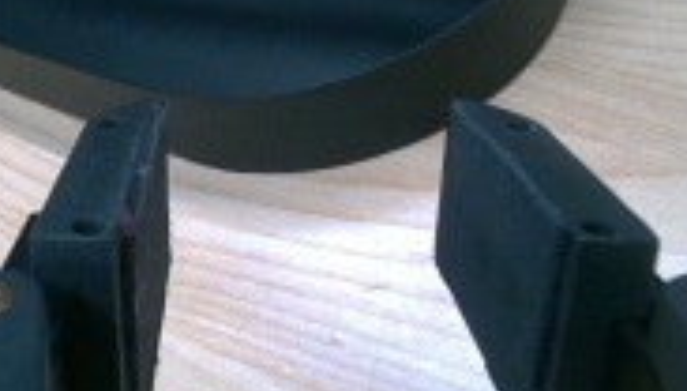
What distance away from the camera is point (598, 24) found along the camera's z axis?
8.85 inches

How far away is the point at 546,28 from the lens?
0.724 ft

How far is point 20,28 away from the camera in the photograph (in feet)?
0.952

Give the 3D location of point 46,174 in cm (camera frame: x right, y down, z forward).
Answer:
(-9.0, -0.6, 24.0)

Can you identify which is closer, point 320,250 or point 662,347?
point 662,347

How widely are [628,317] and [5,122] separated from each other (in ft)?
0.757

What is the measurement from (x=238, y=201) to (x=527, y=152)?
5.30 inches

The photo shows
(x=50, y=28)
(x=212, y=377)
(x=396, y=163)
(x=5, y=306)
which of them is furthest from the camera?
(x=50, y=28)

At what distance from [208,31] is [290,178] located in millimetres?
72

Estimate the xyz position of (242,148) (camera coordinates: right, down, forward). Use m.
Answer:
(-0.027, -0.012, 0.211)

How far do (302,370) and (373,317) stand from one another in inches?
0.77

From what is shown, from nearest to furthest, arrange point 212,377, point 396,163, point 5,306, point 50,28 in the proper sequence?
point 5,306 < point 212,377 < point 396,163 < point 50,28

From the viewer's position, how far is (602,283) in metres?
0.077

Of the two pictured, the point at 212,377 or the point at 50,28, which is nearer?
the point at 212,377

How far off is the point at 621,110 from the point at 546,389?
13.7 cm

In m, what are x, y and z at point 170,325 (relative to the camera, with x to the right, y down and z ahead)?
(-0.042, 0.031, 0.197)

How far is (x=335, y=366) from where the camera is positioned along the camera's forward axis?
181 millimetres

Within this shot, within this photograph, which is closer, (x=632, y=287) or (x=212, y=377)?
(x=632, y=287)

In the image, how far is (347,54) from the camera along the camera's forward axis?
237 mm

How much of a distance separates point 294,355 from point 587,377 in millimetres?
110

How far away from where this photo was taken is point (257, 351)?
0.614ft

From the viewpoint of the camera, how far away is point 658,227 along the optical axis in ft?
0.605

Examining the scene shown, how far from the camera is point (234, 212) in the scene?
21.4cm
